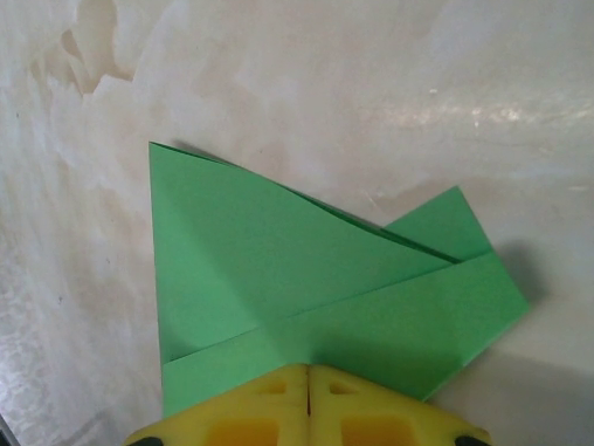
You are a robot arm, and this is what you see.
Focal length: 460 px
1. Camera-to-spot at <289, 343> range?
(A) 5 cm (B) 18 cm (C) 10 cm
(C)
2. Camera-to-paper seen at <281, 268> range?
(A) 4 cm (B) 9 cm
(B)
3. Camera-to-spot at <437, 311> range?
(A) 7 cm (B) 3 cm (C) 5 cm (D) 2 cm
(A)
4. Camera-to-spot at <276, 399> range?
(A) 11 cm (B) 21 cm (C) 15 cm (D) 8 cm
(D)
